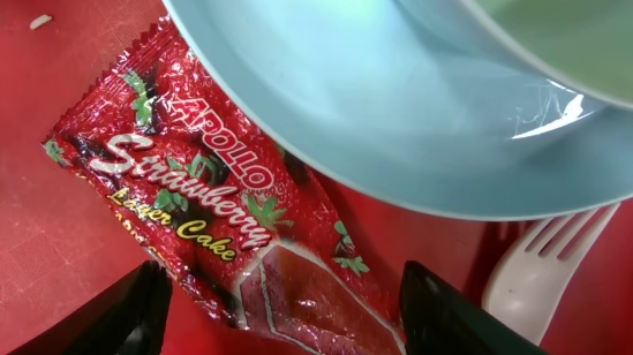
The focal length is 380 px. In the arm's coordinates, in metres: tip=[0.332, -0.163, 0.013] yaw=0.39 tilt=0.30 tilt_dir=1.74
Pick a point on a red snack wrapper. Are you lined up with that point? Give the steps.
Red snack wrapper: at (219, 201)
Going straight down, the gripper lands at: (279, 254)
Offset right in the image ≈ -0.017 m
Offset up in the image ≈ 0.017 m
Image right, in the arm's axes = (cos(yaw), sin(yaw)) = (cos(0.39), sin(0.39)) = (0.925, 0.380)
Image up, in the arm's axes = (-sin(yaw), cos(yaw)) = (-0.380, 0.925)
Move = offset right * image right + offset up * image up = -0.017 * (0.925, 0.380) + 0.017 * (-0.380, 0.925) = (-0.022, 0.009) m
Target = tip + move = (0.332, -0.163) + (-0.022, 0.009) = (0.310, -0.154) m
Distance to move = sqrt((-0.022)^2 + 0.009^2) = 0.024 m
Lined up (within 0.02 m)? 0.024 >= 0.02, so no
